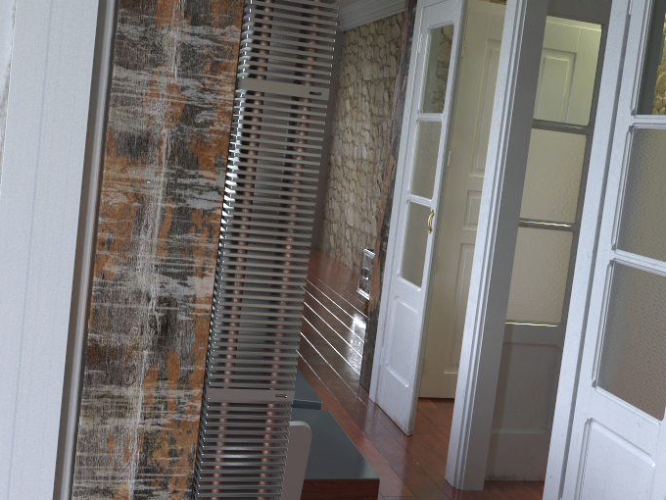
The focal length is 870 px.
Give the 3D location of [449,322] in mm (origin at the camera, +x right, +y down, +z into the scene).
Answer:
(669, 413, 5005)

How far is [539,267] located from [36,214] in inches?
119

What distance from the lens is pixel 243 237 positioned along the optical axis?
111 cm

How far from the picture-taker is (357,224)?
9695 millimetres

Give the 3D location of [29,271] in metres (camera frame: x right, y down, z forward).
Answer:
(-0.37, 0.03, 1.08)

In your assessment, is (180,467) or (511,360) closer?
(180,467)

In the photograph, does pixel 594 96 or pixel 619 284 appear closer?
pixel 619 284

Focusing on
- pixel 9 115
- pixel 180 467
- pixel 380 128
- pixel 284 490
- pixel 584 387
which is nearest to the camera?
pixel 9 115

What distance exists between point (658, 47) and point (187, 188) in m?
2.00

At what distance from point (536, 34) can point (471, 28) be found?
1.28 meters

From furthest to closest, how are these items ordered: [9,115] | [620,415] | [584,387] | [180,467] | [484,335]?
[484,335]
[584,387]
[620,415]
[180,467]
[9,115]

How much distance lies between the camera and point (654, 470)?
252 cm

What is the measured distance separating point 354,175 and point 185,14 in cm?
890

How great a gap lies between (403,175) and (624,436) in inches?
91.9

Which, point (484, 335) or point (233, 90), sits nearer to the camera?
point (233, 90)

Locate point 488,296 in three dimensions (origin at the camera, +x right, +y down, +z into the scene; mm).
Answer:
(655, 195, 3658)

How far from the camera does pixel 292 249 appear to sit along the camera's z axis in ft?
3.70

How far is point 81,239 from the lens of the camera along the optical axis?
3.62 ft

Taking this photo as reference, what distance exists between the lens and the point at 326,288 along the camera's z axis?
8.32 meters

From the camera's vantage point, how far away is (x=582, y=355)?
2.90m

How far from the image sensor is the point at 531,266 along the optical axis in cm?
381

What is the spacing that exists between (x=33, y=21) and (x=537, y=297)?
3.11 m

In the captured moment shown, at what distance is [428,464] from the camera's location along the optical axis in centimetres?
403
